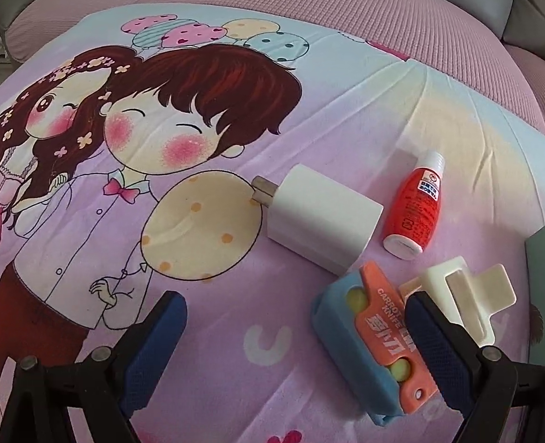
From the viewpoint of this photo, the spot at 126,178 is 0.156 meters away.
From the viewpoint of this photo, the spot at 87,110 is 0.174 meters away.
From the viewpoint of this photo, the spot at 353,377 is 0.107 meters away.
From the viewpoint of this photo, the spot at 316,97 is 0.188 meters away.
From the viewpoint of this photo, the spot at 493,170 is 0.171 meters away.
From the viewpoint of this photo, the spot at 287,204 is 0.112 meters away.
